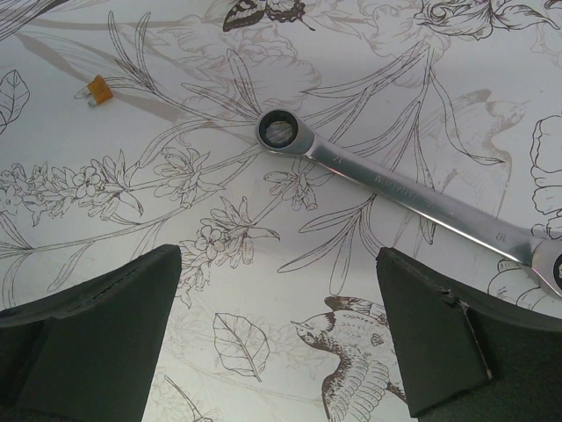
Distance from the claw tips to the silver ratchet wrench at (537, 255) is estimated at 167 millimetres.
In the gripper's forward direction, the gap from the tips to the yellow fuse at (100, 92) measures 147 millimetres.
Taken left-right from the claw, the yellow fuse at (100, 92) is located 129 millimetres to the left.
